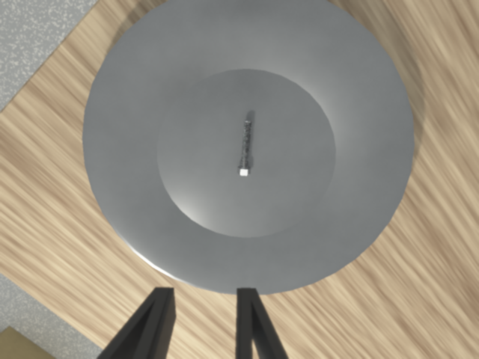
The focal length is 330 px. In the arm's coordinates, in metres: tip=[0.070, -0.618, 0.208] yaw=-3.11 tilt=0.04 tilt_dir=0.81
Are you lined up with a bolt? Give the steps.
Bolt: pixel (245, 149)
Where the gripper would land: (236, 134)
Offset right in the picture: about 0.008 m
Offset up in the picture: about -0.010 m
Picture right, in the arm's axes = (cos(yaw), sin(yaw)) = (cos(-3.11), sin(-3.11)) = (-1.000, -0.032)
Picture up, in the arm's axes = (-sin(yaw), cos(yaw)) = (0.032, -1.000)
Move = offset right * picture right + offset up * picture up = 0.008 * (-1.000, -0.032) + (-0.010) * (0.032, -1.000) = (-0.008, 0.010) m
Goal = tip + move = (0.070, -0.618) + (-0.008, 0.010) = (0.062, -0.608) m
Distance to move = sqrt((-0.008)^2 + 0.010^2) = 0.013 m
Lined up (within 0.02 m)? 0.013 < 0.02, so yes
